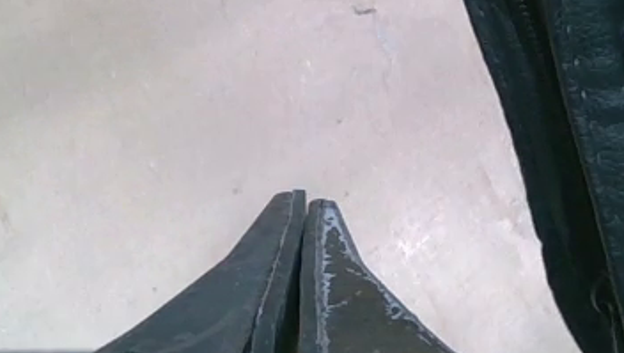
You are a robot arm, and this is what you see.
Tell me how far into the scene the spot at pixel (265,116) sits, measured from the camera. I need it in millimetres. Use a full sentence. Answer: The spot at pixel (265,116) lies at roughly 407 millimetres from the camera.
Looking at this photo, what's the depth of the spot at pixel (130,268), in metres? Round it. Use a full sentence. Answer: Along the camera's viewing axis, the spot at pixel (130,268) is 0.37 metres out.
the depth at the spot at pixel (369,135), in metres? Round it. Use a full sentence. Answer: Measured from the camera, the spot at pixel (369,135) is 0.41 metres away.
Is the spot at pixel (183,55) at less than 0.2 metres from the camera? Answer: Nope.
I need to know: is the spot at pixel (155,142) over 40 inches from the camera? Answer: Nope.
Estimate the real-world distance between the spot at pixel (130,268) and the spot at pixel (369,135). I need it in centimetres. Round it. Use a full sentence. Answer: The straight-line distance between the spot at pixel (130,268) and the spot at pixel (369,135) is 14 centimetres.
